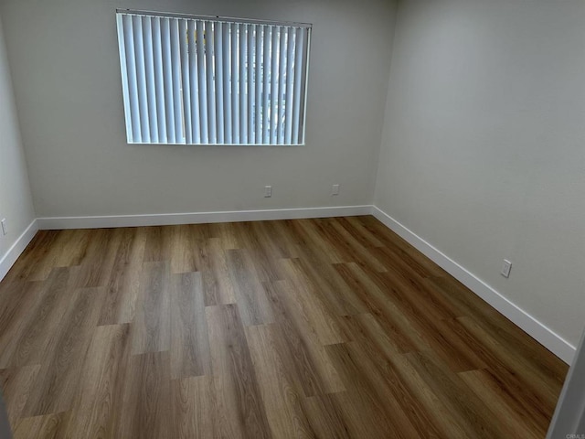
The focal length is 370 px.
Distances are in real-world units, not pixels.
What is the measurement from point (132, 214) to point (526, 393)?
3.58 m

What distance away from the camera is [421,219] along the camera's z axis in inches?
141

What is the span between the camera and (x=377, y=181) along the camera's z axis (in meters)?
4.40

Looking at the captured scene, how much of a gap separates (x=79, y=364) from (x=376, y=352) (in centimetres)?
166

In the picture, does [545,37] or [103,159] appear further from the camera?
[103,159]

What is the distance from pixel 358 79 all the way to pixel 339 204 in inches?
55.3

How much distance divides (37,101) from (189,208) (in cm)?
164

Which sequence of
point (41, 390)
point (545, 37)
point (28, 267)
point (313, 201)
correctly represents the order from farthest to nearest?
point (313, 201) > point (28, 267) > point (545, 37) > point (41, 390)

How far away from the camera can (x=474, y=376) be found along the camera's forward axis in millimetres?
2059

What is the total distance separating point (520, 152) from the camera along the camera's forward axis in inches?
96.9

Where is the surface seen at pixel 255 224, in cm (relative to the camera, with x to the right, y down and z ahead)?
(-41, 6, 411)

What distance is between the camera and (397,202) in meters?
4.02

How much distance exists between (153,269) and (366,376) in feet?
6.26

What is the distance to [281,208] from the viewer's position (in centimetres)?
426

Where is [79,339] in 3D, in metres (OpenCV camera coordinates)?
(-1.26, 0.71, 2.21)

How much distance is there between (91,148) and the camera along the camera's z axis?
3.55 metres

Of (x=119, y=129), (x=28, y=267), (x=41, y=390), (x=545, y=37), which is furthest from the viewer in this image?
(x=119, y=129)

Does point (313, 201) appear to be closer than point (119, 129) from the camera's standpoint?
No

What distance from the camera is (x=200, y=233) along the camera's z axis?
3.80 meters

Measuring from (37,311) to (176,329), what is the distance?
956mm

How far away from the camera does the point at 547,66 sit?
2246mm

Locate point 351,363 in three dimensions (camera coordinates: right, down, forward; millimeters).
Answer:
(335, 817, 2117)

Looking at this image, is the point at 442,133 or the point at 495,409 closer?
the point at 495,409
